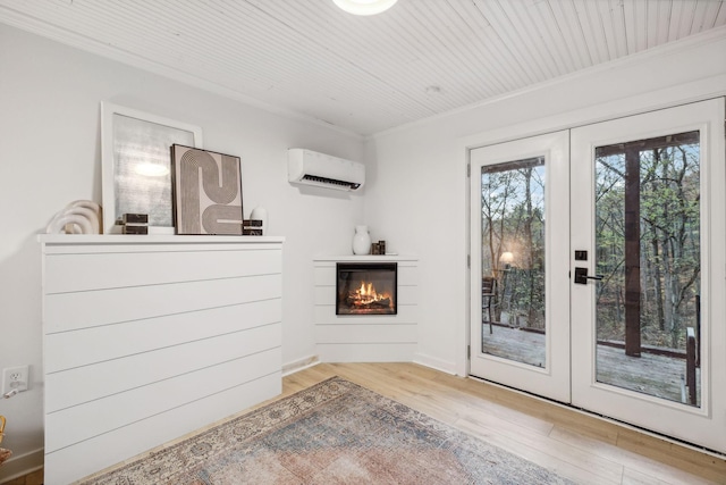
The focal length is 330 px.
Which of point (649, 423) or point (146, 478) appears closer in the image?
point (146, 478)

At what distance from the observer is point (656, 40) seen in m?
1.92

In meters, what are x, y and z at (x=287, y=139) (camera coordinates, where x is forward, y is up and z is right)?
(3.05, 0.96, -0.70)

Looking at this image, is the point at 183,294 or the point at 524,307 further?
the point at 524,307

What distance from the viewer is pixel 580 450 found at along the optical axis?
74.7 inches

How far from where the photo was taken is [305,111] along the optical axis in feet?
9.98

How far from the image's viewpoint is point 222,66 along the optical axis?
223cm

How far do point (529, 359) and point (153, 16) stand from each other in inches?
132

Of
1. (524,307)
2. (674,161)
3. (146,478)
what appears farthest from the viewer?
(524,307)

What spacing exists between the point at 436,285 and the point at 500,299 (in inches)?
23.5

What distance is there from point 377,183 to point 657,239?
241 cm

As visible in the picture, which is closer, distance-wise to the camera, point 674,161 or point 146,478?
point 146,478

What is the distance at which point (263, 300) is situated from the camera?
97.8 inches

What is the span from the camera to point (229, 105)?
8.66 ft

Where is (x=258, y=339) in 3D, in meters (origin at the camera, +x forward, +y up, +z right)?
(2.44, -0.72, -0.78)

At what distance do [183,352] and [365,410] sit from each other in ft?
4.21

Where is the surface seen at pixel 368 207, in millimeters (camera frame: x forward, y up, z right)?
(3721, 401, 58)

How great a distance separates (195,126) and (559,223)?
2.79m

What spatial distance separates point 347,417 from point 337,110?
2.53m

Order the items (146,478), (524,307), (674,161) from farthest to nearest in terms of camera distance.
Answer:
1. (524,307)
2. (674,161)
3. (146,478)

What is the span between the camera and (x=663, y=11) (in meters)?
1.68

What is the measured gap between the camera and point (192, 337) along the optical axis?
2.11m

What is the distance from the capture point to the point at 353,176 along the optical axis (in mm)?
3412
